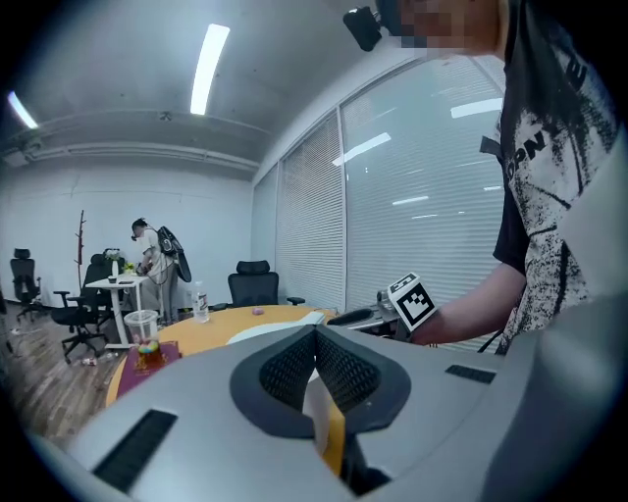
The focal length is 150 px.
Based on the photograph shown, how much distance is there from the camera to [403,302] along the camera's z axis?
0.669 feet

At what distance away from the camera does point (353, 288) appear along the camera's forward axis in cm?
93.4

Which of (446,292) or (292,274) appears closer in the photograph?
(446,292)

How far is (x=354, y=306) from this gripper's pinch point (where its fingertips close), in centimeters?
90.6

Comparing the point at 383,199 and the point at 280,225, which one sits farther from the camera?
the point at 280,225

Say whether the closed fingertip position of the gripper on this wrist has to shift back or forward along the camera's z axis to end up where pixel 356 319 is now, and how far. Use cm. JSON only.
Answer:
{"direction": "forward", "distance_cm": 17.3}

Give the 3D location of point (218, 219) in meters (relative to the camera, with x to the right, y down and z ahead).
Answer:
(-1.854, -0.636, 2.560)

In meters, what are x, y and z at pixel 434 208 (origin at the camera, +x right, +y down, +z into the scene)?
(0.569, -0.206, 0.575)

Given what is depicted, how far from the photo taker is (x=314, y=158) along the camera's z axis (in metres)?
1.279

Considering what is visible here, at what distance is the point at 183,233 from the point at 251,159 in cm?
205.7

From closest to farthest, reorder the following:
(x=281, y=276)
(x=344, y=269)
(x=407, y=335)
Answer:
(x=407, y=335) < (x=344, y=269) < (x=281, y=276)

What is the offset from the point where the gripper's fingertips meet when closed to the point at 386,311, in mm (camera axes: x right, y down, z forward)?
(121, 53, 129)

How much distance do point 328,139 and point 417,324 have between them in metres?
1.463

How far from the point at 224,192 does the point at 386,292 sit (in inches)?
130.51

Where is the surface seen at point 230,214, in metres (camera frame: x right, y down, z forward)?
(-1.672, -0.752, 2.691)

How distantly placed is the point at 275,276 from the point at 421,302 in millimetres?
1511

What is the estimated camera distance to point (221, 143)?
2344mm

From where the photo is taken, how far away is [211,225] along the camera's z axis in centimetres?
248.7

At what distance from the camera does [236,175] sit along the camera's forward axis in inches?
109.08

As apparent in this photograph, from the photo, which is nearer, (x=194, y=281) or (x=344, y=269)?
(x=344, y=269)

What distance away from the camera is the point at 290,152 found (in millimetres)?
1653

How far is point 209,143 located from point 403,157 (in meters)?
3.484

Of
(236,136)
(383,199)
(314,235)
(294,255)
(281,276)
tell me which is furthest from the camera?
(236,136)

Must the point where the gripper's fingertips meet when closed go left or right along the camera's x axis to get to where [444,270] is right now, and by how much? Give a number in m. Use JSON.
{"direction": "right", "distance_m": 0.583}

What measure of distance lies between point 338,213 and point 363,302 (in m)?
0.637

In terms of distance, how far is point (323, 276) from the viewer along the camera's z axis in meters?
1.159

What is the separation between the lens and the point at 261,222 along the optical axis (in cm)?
228.9
